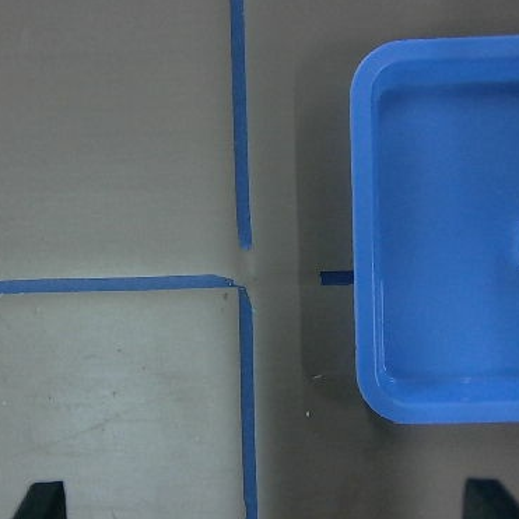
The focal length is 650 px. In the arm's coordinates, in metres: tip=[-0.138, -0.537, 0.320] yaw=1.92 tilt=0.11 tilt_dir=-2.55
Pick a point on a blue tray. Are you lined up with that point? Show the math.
Blue tray: pixel (483, 136)
Spot straight below the gripper: (249, 327)
Gap right in the image ≈ 0.173 m
Gap up in the image ≈ 0.138 m
Image right, in the arm's axes = (cos(yaw), sin(yaw)) = (cos(1.92), sin(1.92)) = (-0.342, 0.940)
Image up, in the arm's axes = (-sin(yaw), cos(yaw)) = (-0.940, -0.342)
Move = gap right · image right + gap up · image up = 0.173 · (-0.342, 0.940) + 0.138 · (-0.940, -0.342) = (-0.189, 0.115) m
Goal = tip + move = (-0.138, -0.537) + (-0.189, 0.115) = (-0.327, -0.422) m
Distance to move = √((-0.189)² + 0.115²) = 0.221 m
Lined up (within 0.02 m)? 0.221 ≥ 0.02, so no
